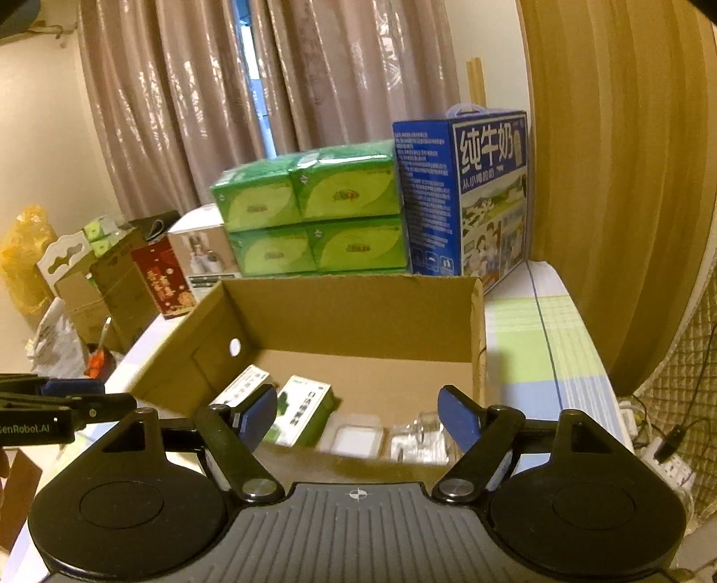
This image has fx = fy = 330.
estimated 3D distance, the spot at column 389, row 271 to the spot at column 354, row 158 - 0.167 metres
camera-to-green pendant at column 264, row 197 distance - No green pendant in view
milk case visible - 1
